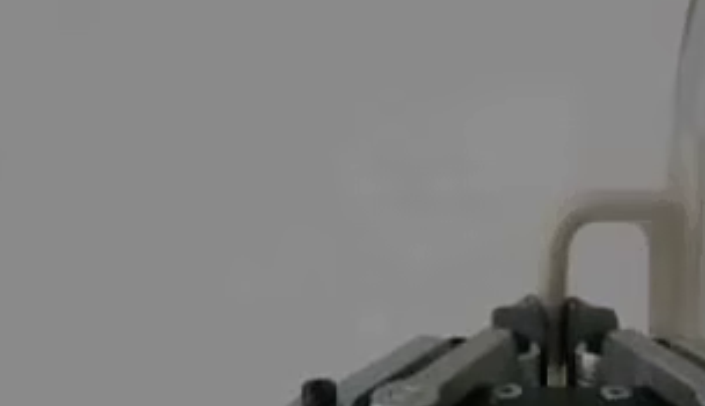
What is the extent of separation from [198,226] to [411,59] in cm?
17.8

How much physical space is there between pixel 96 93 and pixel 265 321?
185 millimetres

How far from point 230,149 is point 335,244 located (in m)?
0.09

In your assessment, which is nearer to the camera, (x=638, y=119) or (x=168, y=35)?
(x=638, y=119)

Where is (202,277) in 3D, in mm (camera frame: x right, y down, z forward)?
(-94, 47, 536)

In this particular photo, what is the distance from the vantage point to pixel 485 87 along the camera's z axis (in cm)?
48.3

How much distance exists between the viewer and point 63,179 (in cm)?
54.7

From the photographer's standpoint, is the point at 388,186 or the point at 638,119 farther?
the point at 388,186

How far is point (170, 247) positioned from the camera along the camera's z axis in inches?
21.19

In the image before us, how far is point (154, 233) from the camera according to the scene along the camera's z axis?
53.9cm

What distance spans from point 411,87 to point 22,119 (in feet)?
0.84

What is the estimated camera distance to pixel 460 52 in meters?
0.48

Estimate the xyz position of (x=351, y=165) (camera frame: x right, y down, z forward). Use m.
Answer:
(0.001, -0.025, 0.509)

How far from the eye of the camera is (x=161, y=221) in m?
0.54

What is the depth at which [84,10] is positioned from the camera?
53.2 centimetres

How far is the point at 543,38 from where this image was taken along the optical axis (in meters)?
0.47

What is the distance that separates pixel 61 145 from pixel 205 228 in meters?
0.11

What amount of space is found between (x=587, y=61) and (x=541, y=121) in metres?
0.05

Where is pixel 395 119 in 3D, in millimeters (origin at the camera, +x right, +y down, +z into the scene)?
(29, -54, 499)

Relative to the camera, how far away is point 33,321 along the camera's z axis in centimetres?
56.2

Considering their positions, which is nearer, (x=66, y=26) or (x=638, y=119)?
(x=638, y=119)
